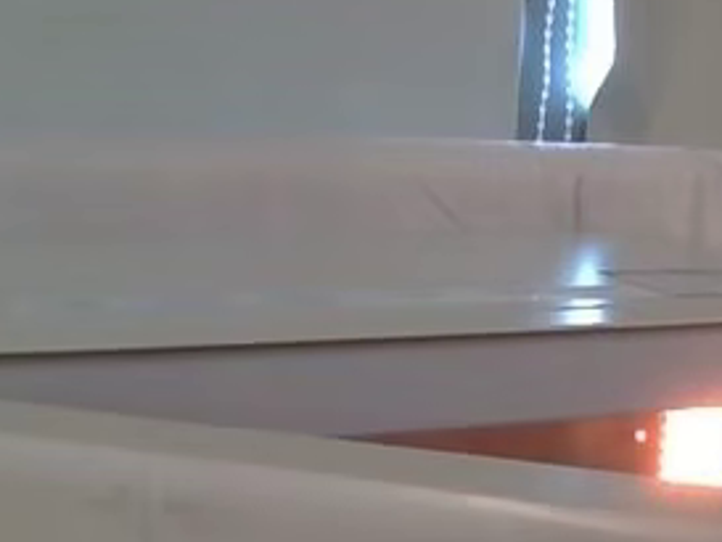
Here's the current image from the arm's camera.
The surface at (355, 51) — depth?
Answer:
86.7 cm
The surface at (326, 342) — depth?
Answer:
28.3 cm
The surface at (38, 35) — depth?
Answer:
80.7 cm
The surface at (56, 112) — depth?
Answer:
82.0 cm
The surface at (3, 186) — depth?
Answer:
57.0 cm
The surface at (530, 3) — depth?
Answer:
89.9 cm
